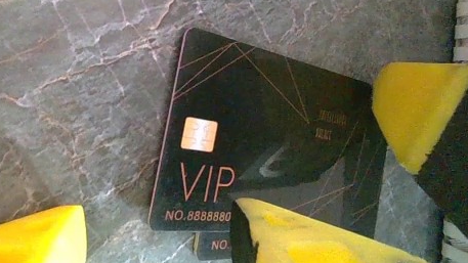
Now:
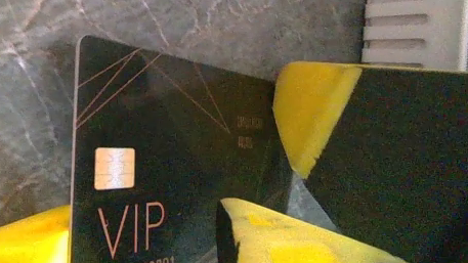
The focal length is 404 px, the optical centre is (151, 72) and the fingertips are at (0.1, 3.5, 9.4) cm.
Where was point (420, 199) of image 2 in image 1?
out of view
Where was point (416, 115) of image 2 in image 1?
out of view
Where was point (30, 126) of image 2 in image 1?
[160, 109]
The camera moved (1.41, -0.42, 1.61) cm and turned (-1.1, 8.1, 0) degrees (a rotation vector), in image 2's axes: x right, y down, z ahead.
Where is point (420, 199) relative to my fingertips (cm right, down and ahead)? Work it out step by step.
Same point in image 1: out of view, so can't triangulate
Depth by eye ≈ 9.0 cm
Right of the camera = (x − centre x) × depth / focal length = (420 − 151) × 9.0 / 404 = 6.0 cm
Down from the camera = (y − centre y) × depth / focal length = (199 − 72) × 9.0 / 404 = 2.8 cm
From the fingertips = (right, down, depth) − fingertips = (6.0, 2.8, 9.0) − (0.1, 3.5, 9.4) = (5.9, -0.7, -0.4) cm
If I closed now, would that point be between the fingertips? no
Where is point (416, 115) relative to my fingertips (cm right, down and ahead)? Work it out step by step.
Same point in image 1: out of view, so can't triangulate
Depth by eye ≈ 9.2 cm
Right of the camera = (x − centre x) × depth / focal length = (416 − 151) × 9.2 / 404 = 6.0 cm
Down from the camera = (y − centre y) × depth / focal length = (115 − 72) × 9.2 / 404 = 1.0 cm
From the fingertips = (right, down, depth) − fingertips = (6.0, 1.0, 9.2) − (0.1, 3.5, 9.4) = (5.9, -2.5, -0.2) cm
If I closed now, would that point be between the fingertips? no
